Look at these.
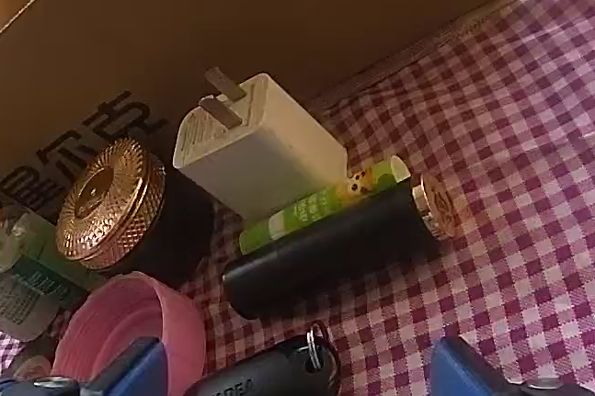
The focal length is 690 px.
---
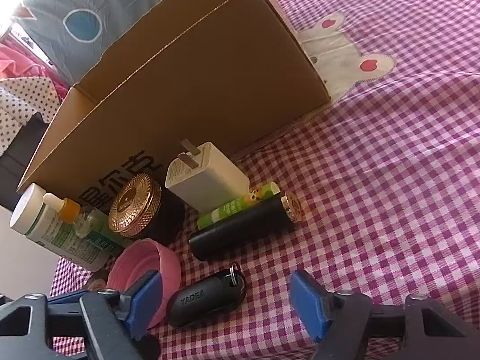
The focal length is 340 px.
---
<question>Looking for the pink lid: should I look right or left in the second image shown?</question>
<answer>Left</answer>
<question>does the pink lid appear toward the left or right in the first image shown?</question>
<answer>Left</answer>
